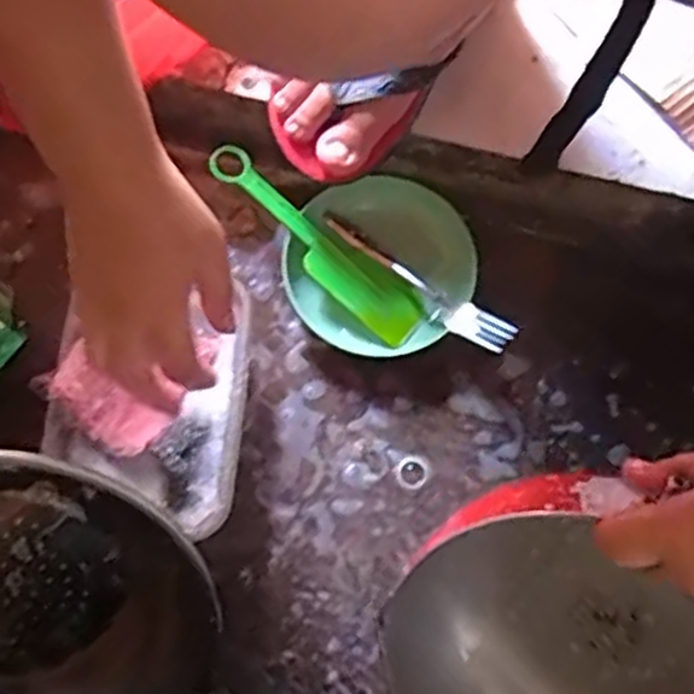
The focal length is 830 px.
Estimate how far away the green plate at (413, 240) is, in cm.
61.3
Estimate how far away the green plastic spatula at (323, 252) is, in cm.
60.3
